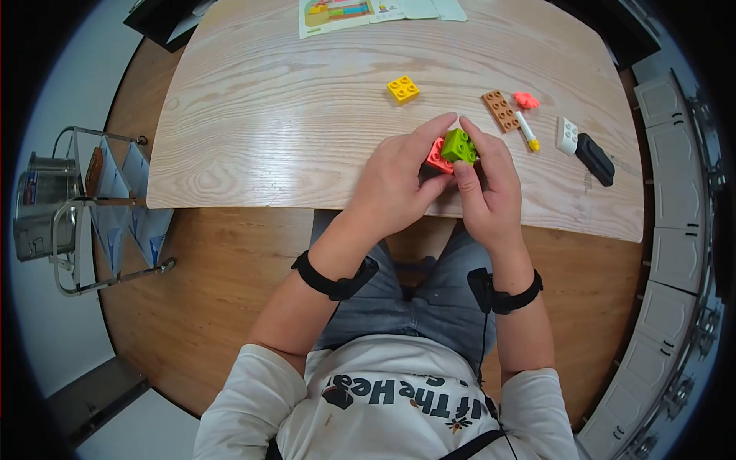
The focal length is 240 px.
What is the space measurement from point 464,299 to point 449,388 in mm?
221

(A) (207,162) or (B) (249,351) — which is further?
(A) (207,162)

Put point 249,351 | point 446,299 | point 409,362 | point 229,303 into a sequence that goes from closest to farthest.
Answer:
point 249,351 → point 409,362 → point 446,299 → point 229,303

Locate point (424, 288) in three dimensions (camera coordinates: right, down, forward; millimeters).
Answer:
(114, 98, 494)

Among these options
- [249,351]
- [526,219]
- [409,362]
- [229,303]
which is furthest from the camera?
[229,303]

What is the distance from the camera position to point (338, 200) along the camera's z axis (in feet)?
0.981

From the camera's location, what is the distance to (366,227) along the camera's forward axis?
0.245 metres

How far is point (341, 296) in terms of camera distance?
29.2 cm

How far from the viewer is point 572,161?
0.856 ft

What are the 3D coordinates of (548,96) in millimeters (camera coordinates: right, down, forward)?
(291, -241, 250)

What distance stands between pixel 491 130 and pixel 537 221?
145 millimetres

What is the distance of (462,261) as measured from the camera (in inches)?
18.83

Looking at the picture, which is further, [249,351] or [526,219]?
[526,219]

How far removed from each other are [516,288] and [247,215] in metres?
1.146

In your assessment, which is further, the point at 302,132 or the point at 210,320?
the point at 210,320

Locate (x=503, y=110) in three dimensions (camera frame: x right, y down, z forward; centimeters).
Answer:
(18.3, -18.4, 25.3)

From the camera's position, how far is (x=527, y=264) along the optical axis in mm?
244

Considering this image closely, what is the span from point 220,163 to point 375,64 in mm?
278

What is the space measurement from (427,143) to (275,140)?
8.56 inches

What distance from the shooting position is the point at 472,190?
8.73 inches

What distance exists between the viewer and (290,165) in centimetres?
29.7

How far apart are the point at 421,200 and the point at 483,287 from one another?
169 millimetres

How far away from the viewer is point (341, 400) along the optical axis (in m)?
0.225
